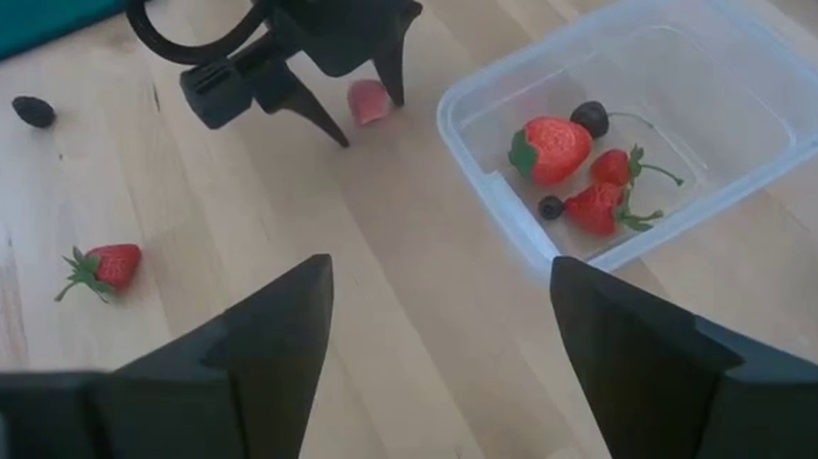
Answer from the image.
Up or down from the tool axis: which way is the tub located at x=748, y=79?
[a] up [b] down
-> a
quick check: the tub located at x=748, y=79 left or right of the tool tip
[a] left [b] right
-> b
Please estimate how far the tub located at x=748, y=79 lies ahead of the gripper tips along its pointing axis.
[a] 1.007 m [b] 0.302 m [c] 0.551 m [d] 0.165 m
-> d
